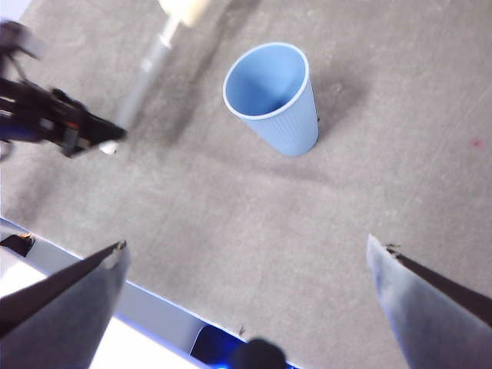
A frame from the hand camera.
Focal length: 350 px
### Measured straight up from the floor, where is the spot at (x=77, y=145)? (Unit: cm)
10.3cm

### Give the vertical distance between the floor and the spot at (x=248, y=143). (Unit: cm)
0.0cm

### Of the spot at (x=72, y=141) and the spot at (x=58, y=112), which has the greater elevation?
the spot at (x=58, y=112)

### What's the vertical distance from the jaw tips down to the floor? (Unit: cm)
22.5cm

